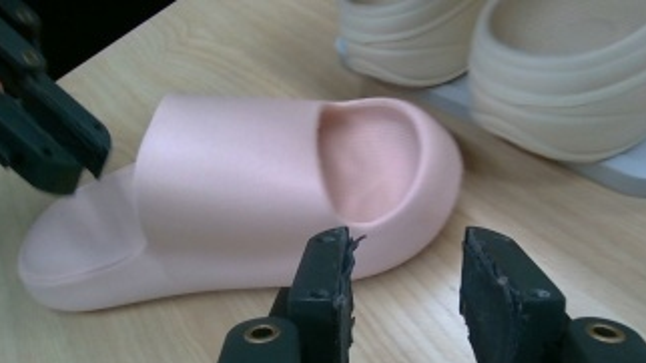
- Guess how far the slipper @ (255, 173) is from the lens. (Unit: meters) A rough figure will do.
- 0.18 m
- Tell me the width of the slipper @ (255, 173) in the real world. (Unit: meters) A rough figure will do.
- 0.09 m
